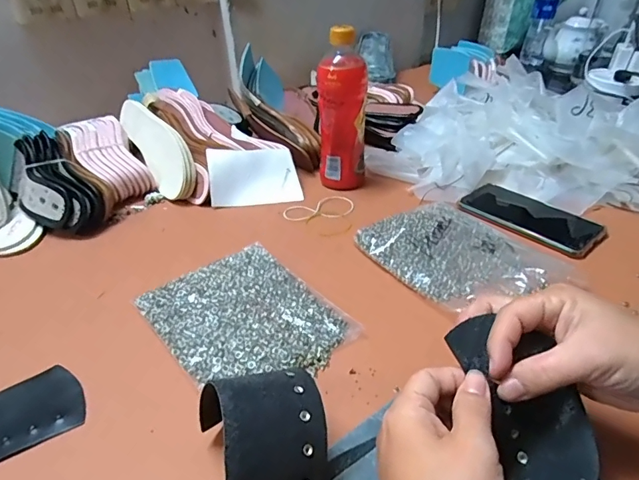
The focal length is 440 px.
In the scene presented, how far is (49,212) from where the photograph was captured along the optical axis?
0.54m

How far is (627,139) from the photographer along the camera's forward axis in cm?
57.1

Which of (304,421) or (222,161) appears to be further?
(222,161)

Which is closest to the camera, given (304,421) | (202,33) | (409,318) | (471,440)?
(471,440)

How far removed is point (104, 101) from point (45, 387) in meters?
0.60

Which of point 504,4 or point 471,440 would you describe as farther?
point 504,4

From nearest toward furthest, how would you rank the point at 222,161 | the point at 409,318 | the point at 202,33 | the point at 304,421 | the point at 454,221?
the point at 304,421 → the point at 409,318 → the point at 454,221 → the point at 222,161 → the point at 202,33

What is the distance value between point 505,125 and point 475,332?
18.18 inches

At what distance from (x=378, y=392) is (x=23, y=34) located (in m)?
0.77

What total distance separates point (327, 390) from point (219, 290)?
0.15 m

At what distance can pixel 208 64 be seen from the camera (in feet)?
3.10

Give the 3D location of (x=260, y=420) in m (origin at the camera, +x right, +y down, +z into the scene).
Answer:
(-0.031, 0.094, 0.231)

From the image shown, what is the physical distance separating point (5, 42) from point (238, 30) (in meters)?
0.39

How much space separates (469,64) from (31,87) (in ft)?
2.62

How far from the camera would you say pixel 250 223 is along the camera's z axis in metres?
0.56

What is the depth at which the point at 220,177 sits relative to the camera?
58.5 cm

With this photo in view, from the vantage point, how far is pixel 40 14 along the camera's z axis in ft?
2.30

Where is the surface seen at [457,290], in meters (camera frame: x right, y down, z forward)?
(0.140, 0.051, 0.448)

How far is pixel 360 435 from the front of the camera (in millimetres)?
316

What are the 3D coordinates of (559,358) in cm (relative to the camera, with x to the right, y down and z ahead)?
(13.7, 6.7, 25.3)

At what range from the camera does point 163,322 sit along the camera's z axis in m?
0.41

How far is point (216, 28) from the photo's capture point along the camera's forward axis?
88.6 cm

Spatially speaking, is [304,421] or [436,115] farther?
[436,115]
